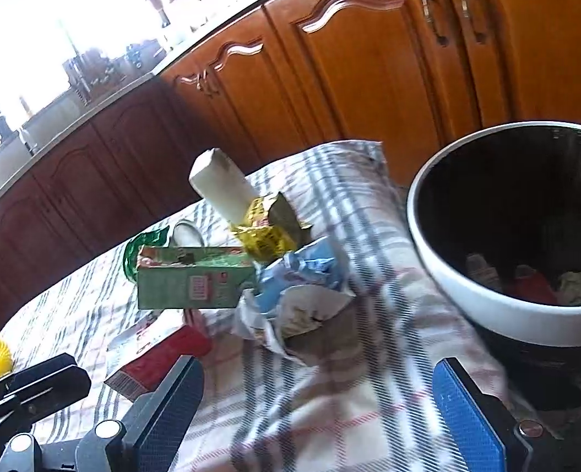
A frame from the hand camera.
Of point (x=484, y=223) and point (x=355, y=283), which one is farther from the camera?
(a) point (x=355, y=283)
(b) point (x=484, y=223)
(b) point (x=484, y=223)
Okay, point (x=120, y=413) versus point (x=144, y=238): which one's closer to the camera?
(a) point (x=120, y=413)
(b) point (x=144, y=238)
(a) point (x=120, y=413)
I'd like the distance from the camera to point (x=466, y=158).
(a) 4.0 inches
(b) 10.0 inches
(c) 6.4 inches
(b) 10.0 inches
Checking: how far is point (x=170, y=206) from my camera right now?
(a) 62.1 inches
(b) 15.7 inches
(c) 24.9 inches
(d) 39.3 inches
(a) 62.1 inches
